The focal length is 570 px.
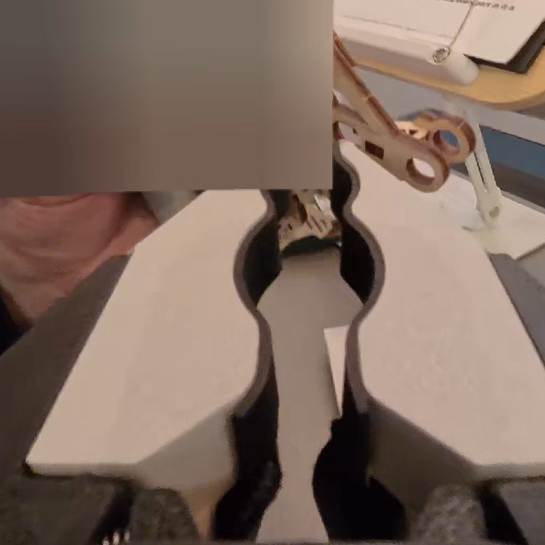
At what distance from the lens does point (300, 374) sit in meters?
0.38

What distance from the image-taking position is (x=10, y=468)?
2.70 inches

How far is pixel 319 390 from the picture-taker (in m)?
0.36

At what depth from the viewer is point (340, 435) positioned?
0.33 metres

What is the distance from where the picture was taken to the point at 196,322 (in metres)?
0.08
